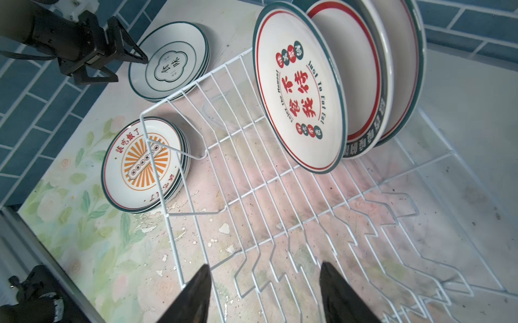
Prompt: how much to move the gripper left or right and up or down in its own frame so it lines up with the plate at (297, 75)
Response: Shift 0.047 meters right and 0.083 meters up.

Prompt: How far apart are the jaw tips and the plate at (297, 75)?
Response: Looks like 0.217 meters.

